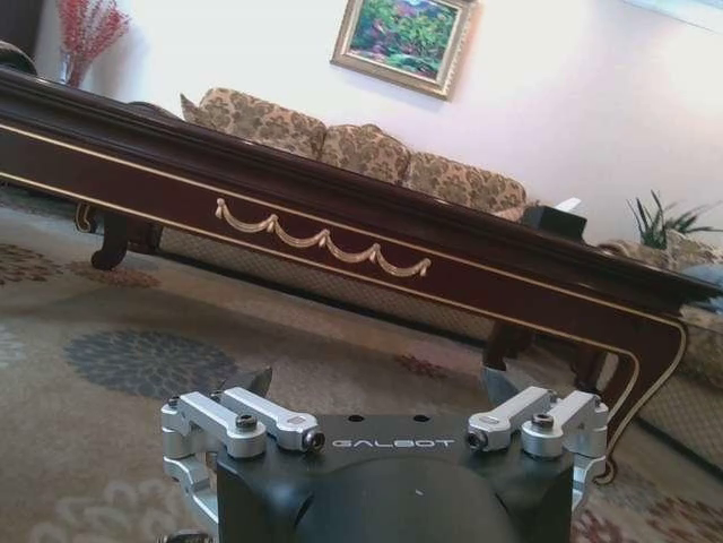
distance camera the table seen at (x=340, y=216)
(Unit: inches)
Close to 35.6in.

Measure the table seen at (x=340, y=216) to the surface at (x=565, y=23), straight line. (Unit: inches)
My estimate is 112.6in.

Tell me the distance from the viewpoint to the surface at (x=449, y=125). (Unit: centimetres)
Roughly 292.4cm from the viewpoint.

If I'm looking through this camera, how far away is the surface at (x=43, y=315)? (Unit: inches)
The depth is 41.1in.

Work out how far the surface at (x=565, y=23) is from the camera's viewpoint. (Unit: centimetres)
Somewhere near 287.2cm.

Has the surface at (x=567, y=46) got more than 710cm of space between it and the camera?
No.

